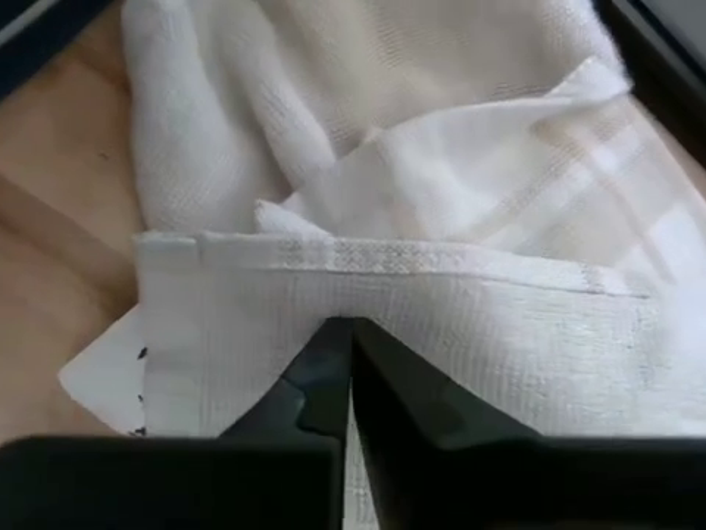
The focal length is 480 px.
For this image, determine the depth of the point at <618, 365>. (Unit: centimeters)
12.1cm

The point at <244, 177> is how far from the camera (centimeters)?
12.7cm

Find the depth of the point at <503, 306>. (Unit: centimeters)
11.1cm

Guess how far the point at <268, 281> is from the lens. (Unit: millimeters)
107mm

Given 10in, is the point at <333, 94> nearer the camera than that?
yes

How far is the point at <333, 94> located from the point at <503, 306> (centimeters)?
7.6cm

